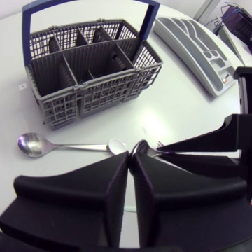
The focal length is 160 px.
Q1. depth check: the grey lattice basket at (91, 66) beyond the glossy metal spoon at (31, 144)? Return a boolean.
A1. true

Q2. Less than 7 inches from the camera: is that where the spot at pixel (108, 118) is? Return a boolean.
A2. false

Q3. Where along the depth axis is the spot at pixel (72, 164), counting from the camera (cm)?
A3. 26.6 centimetres.

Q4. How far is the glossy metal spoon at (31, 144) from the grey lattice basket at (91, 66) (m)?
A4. They're about 0.179 metres apart.

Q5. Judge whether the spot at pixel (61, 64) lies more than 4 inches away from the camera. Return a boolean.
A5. true

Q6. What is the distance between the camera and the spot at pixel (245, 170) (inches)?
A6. Somewhere near 4.0 inches.

